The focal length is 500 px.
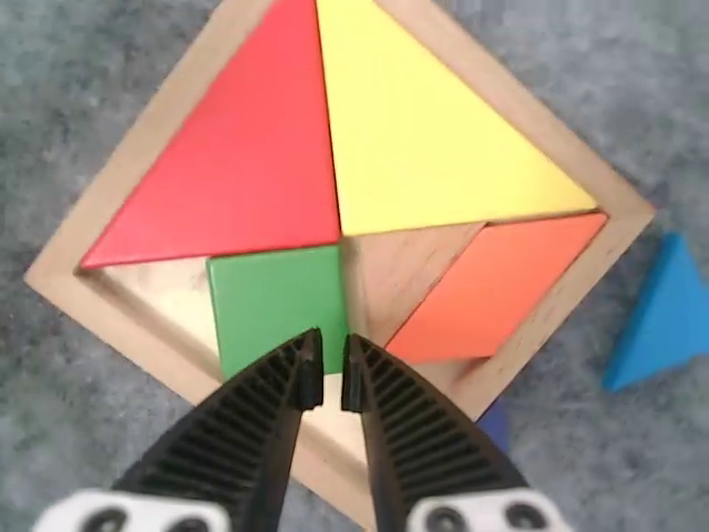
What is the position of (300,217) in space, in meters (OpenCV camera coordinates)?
(-0.013, -0.011, 0.132)

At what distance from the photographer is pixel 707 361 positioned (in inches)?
6.06

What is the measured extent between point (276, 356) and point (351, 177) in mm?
51

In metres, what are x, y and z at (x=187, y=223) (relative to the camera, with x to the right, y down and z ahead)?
(-0.042, -0.010, 0.132)

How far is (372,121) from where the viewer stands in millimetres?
130

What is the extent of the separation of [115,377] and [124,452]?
0.94 inches

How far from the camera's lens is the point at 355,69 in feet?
0.421

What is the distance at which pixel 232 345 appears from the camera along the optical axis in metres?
0.136

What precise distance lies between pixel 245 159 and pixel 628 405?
0.444 ft

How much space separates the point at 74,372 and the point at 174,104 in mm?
83

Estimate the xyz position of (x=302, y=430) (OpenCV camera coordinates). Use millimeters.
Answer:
(-13, 49, 145)

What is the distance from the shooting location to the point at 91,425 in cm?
15.0

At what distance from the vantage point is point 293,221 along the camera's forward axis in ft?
0.435

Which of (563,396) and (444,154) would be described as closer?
(444,154)

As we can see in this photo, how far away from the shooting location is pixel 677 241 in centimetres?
14.1

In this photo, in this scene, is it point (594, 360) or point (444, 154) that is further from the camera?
point (594, 360)

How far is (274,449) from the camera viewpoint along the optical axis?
0.092m

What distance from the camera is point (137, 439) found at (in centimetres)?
15.2

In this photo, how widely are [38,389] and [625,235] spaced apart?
0.172 meters

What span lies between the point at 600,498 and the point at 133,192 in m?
0.167

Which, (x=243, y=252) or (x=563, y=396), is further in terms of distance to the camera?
(x=563, y=396)
